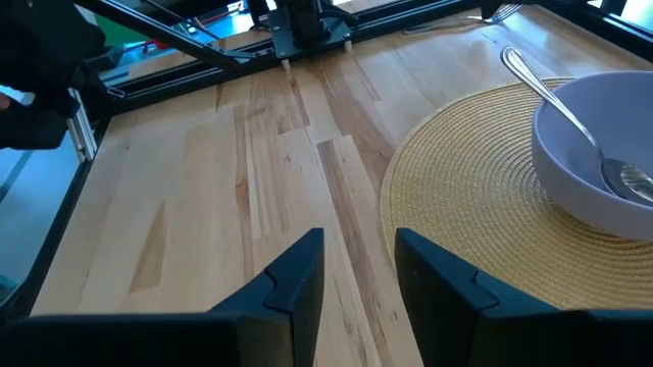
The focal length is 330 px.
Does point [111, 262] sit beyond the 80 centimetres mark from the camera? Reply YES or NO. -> NO
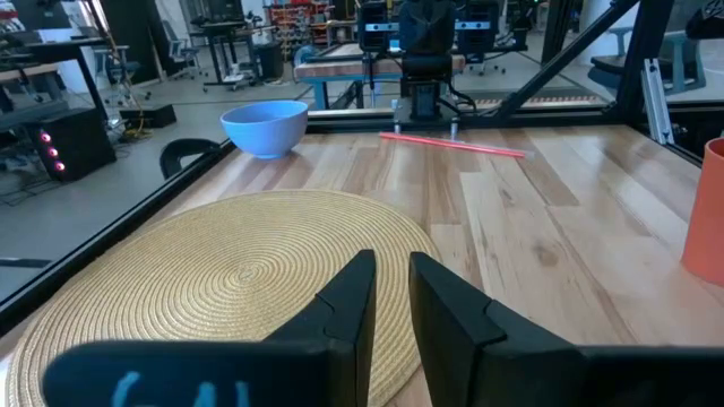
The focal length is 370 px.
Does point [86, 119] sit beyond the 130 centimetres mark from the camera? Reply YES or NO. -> YES
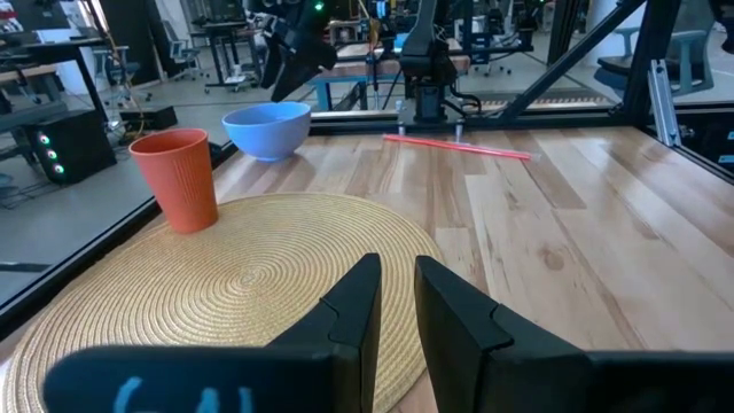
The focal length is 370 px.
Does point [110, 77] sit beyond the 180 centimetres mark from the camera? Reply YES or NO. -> YES
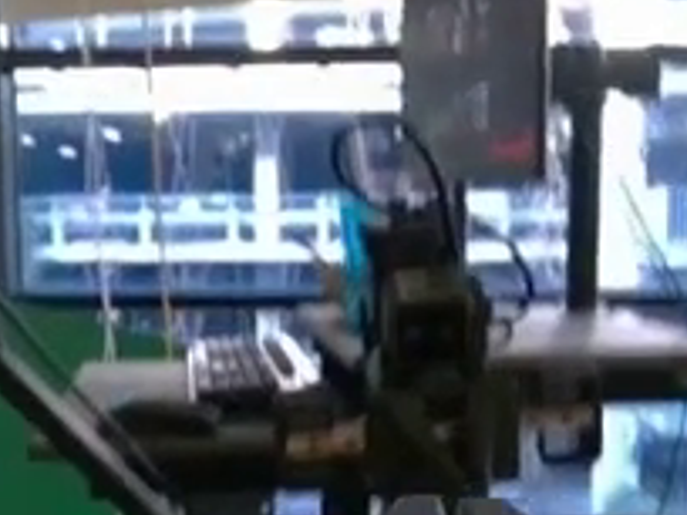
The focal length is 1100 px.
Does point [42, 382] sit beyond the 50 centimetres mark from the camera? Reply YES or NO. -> YES
